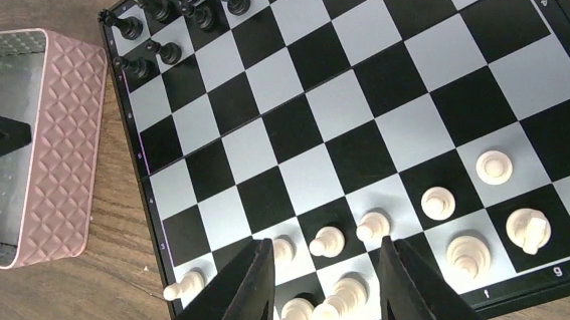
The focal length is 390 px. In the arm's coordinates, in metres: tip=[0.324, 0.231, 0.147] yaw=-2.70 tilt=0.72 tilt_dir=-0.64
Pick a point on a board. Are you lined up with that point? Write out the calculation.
Board: at (418, 51)
Spot straight below the gripper: (410, 226)
Offset right in the picture ≈ 0.009 m
Offset up in the picture ≈ 0.091 m
Picture right, in the arm's axes = (cos(yaw), sin(yaw)) = (cos(-2.70), sin(-2.70)) = (-0.904, -0.427)
Picture up, in the arm's axes = (-sin(yaw), cos(yaw)) = (0.427, -0.904)
Move = offset right × picture right + offset up × picture up = 0.009 × (-0.904, -0.427) + 0.091 × (0.427, -0.904) = (0.031, -0.086) m
New position = tip + move = (0.324, 0.231) + (0.031, -0.086) = (0.355, 0.145) m
Length of the move = √(0.031² + (-0.086)²) = 0.091 m
Lined up (within 0.02 m)? 0.091 ≥ 0.02, so no
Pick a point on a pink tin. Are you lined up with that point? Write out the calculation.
Pink tin: at (52, 73)
Spot straight below the gripper: (410, 226)
Offset right in the picture ≈ -0.239 m
Offset up in the picture ≈ 0.098 m
Picture right, in the arm's axes = (cos(yaw), sin(yaw)) = (cos(-2.70), sin(-2.70)) = (-0.904, -0.427)
Picture up, in the arm's axes = (-sin(yaw), cos(yaw)) = (0.427, -0.904)
Move = offset right × picture right + offset up × picture up = -0.239 × (-0.904, -0.427) + 0.098 × (0.427, -0.904) = (0.258, 0.013) m
New position = tip + move = (0.324, 0.231) + (0.258, 0.013) = (0.582, 0.244) m
Length of the move = √(0.258² + 0.013²) = 0.258 m
Lined up (within 0.02 m)? 0.258 ≥ 0.02, so no
